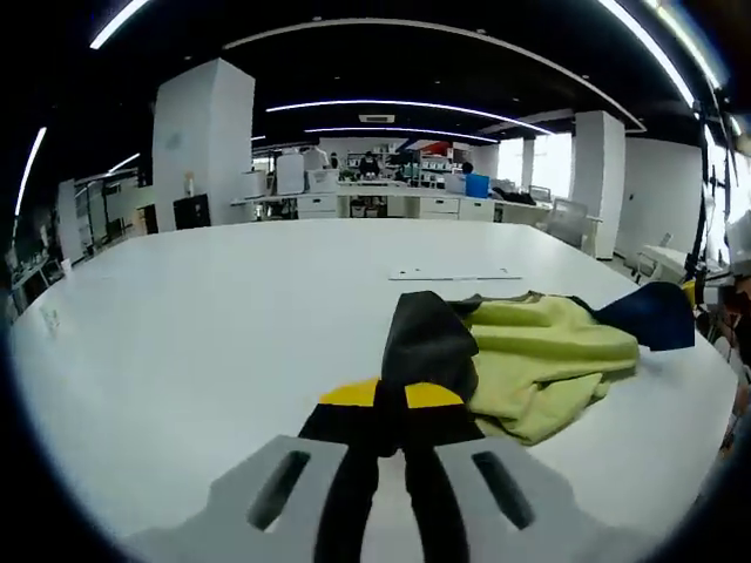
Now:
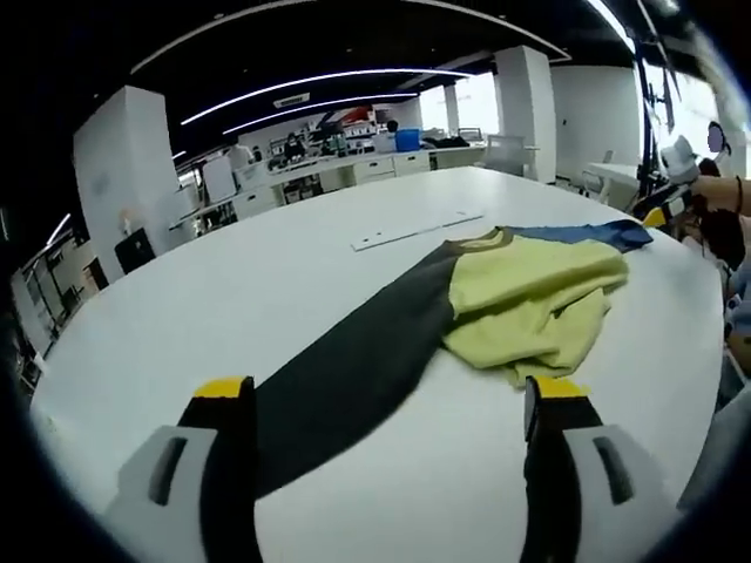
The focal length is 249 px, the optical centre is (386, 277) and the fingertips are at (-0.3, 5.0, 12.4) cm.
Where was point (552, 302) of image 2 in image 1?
[543, 372]
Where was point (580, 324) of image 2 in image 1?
[559, 403]
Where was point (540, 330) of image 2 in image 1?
[513, 395]
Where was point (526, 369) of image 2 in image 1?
[484, 424]
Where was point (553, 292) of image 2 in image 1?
[550, 365]
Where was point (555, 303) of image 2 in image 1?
[544, 374]
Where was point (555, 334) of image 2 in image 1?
[525, 404]
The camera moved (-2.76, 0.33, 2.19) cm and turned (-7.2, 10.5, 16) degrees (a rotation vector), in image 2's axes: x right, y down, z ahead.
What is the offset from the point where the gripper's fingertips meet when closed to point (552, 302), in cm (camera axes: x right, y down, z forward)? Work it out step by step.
Same point in image 1: (543, 372)
Lens distortion: too large to triangulate
Estimated depth ≈ 23.3 cm
Right of the camera ≈ 18.6 cm
Down from the camera ≈ 2.8 cm
Offset = (right, down, depth) − fingertips = (18.6, 2.8, 23.3) − (-0.3, 5.0, 12.4) = (18.9, -2.2, 10.9) cm
Between the fingers? no
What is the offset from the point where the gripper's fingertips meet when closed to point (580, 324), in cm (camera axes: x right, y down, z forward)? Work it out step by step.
Same point in image 1: (559, 403)
Lens distortion: too large to triangulate
Estimated depth ≈ 19.8 cm
Right of the camera ≈ 20.3 cm
Down from the camera ≈ 5.0 cm
Offset = (right, down, depth) − fingertips = (20.3, 5.0, 19.8) − (-0.3, 5.0, 12.4) = (20.6, 0.0, 7.4) cm
Between the fingers? no
